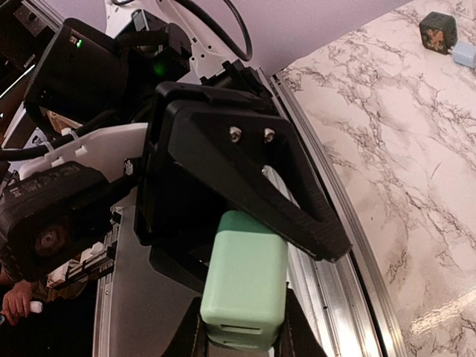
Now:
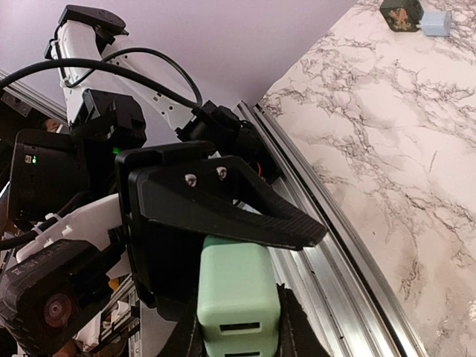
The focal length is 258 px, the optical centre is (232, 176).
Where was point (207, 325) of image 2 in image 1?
on the gripper
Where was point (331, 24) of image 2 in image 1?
[365, 22]
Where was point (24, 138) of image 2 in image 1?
moved
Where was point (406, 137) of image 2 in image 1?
[416, 143]
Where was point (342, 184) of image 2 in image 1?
[350, 169]
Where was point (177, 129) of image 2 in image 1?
[202, 78]
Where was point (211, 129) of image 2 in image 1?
[237, 87]
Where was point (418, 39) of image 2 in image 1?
[446, 62]
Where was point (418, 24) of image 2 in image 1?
[449, 49]
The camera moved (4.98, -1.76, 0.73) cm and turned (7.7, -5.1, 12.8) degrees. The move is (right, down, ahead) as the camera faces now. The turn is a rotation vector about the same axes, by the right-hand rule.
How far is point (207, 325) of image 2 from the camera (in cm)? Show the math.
Match in image 1: it moves with the camera, so can't triangulate
Estimated depth ≈ 7.0 cm
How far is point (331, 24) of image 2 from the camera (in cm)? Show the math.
Match in image 1: (365, 22)
Lens distortion: too large to triangulate
Estimated depth ≈ 57.4 cm
